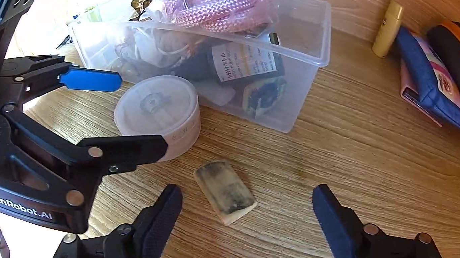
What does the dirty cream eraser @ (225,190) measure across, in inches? about 1.0 in
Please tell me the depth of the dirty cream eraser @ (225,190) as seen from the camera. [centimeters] about 12.0 cm
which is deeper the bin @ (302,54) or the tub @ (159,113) the tub
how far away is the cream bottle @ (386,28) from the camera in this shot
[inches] about 9.2 in
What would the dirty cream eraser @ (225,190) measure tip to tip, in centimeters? about 4.1 cm
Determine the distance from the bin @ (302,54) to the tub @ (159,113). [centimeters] about 9.9 cm
